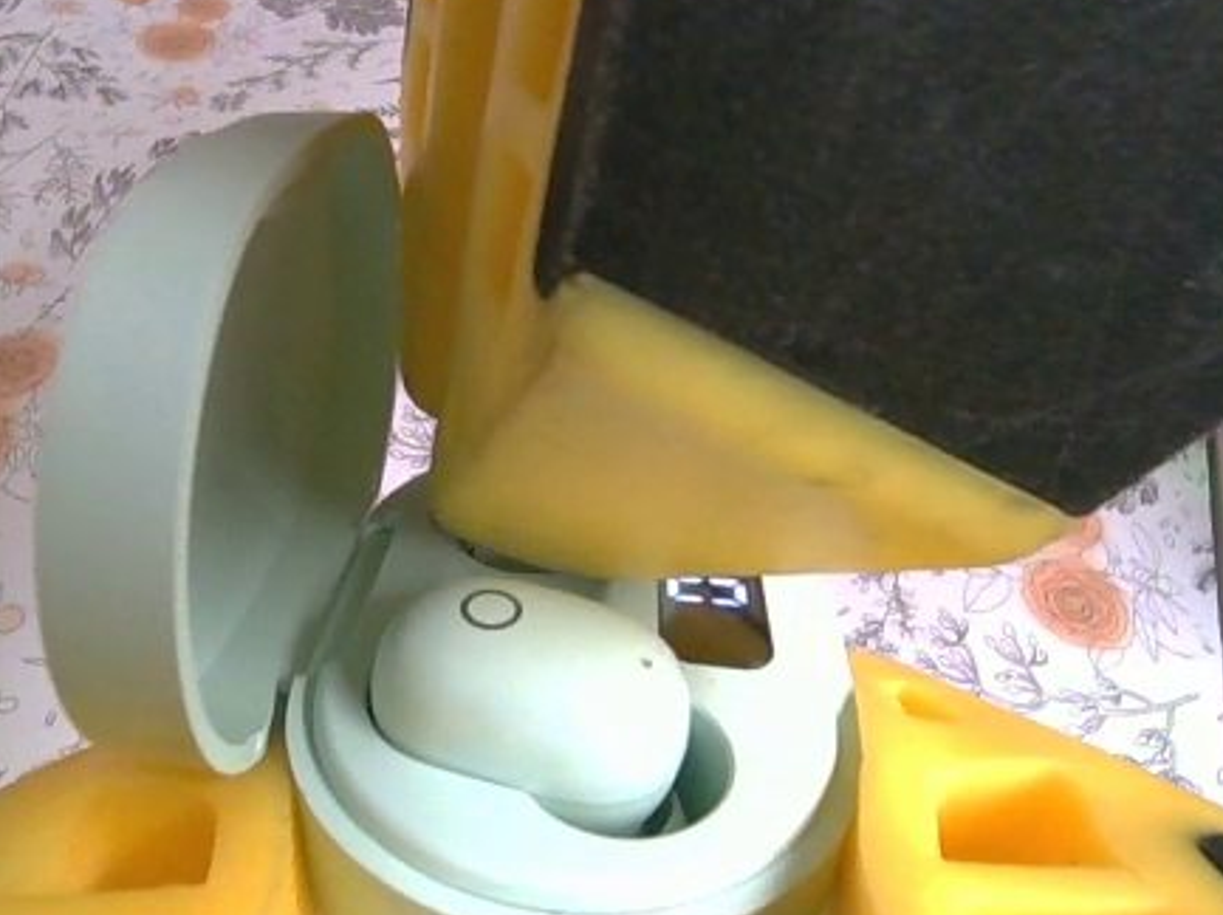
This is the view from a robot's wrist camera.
the charging case located at (x=230, y=566) depth (from camera) (centimeters) = 8
est. length of the earbud (centimeters) = 2
